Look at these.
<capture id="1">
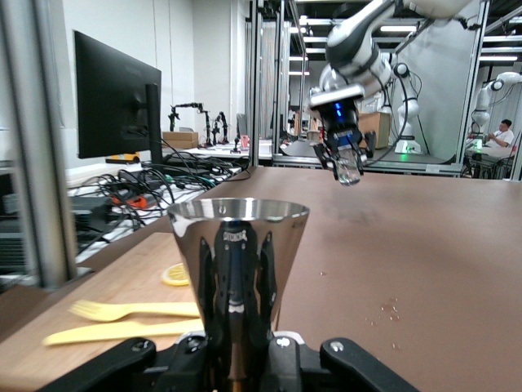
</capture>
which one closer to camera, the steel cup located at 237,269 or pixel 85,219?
The steel cup located at 237,269.
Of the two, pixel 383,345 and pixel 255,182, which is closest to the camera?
Pixel 383,345.
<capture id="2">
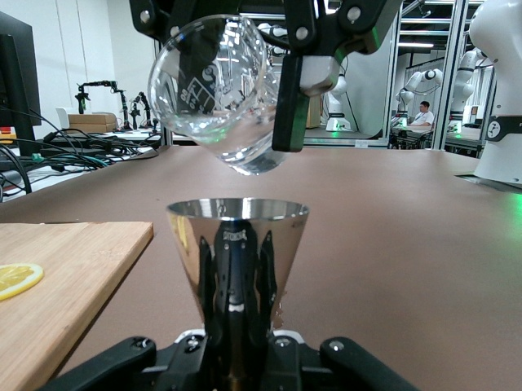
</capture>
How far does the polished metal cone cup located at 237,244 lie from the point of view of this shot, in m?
0.099 m.
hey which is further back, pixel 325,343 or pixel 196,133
Pixel 196,133.
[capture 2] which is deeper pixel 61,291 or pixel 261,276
Pixel 61,291.
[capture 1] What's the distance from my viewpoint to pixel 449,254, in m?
0.548 m.
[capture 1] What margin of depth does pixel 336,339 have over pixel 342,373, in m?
0.023 m.
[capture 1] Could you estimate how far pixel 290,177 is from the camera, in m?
1.287 m.
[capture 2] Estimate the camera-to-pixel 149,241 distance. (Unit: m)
0.369 m.
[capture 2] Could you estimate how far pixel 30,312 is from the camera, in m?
0.211 m.
